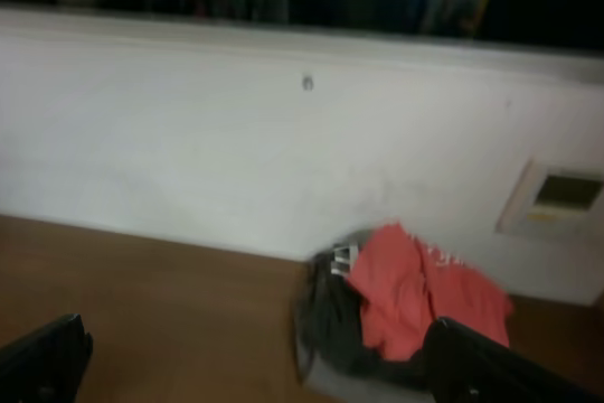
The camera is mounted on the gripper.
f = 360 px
Operator: teleop check: sideways distance from claw to the cloth near column 416, row 284? Round it. Write numbers in words.
Robot: right: twenty-one centimetres
Operator: Robot, how far forward along the approach axis is the cloth near column 416, row 284 from your fingertips? Round it. Write numbers in words.
Robot: thirty-two centimetres
